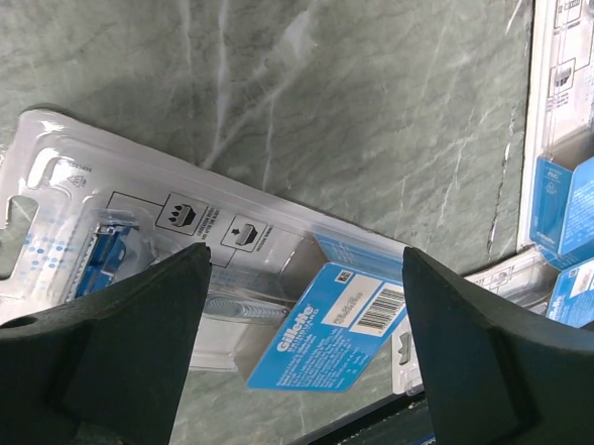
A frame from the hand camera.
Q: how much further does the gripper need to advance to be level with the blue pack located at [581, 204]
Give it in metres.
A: 0.069
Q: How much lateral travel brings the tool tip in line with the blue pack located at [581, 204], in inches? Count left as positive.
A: -6.2
